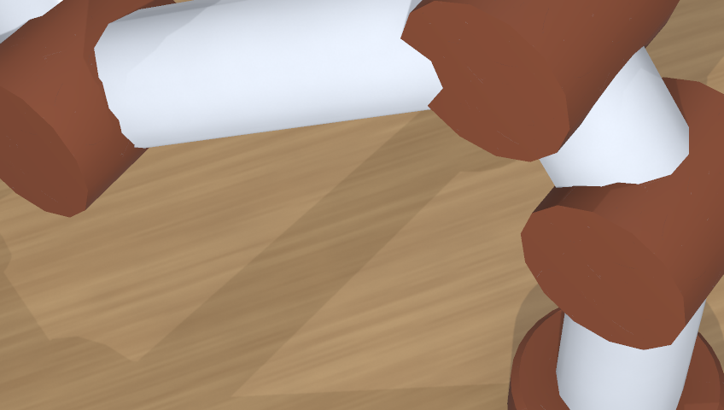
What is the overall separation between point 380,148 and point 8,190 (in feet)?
0.705

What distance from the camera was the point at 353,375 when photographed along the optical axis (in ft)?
3.234

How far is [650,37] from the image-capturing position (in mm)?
793

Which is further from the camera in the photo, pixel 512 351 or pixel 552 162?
pixel 512 351

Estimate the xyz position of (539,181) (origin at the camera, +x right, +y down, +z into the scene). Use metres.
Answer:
(0.101, -0.013, 1.067)

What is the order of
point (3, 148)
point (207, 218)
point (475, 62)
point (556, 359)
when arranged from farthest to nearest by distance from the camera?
point (207, 218), point (556, 359), point (3, 148), point (475, 62)

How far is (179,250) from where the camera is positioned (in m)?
1.036

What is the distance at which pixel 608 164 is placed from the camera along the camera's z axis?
788mm

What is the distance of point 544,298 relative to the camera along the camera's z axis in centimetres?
101.7

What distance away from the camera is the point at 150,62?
831mm

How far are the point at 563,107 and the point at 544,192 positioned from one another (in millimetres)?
317

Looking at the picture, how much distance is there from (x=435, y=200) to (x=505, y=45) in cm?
32.1

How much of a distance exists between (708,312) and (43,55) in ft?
1.292

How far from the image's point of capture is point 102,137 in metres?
0.841

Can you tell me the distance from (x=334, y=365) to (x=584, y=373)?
15.3cm

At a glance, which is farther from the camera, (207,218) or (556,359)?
(207,218)

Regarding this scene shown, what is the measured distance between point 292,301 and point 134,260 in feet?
0.303

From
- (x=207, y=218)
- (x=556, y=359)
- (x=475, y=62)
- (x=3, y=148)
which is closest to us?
(x=475, y=62)

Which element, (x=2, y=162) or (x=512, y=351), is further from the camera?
(x=512, y=351)

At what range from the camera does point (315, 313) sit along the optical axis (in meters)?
1.010

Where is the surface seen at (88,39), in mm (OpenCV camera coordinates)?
(-124, -75, 846)

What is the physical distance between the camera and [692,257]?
78.8cm

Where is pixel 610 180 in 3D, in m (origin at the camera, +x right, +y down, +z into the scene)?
(0.105, -0.010, 0.792)
